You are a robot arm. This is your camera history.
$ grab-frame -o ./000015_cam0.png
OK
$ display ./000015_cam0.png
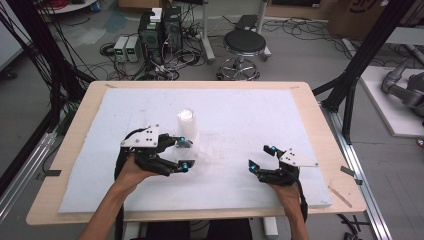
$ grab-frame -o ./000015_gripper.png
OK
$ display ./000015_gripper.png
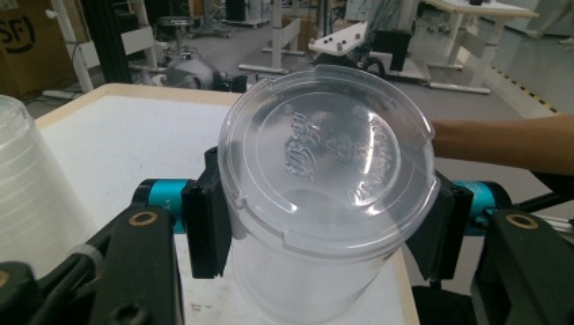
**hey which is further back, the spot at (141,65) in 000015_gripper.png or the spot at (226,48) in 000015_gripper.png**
the spot at (226,48) in 000015_gripper.png

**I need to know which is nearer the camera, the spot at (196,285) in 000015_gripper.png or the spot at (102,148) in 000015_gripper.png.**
the spot at (196,285) in 000015_gripper.png

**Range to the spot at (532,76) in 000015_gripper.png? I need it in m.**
about 2.769 meters

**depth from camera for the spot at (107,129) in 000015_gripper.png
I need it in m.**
about 0.459 meters

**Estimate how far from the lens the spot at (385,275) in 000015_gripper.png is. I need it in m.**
about 0.265 meters

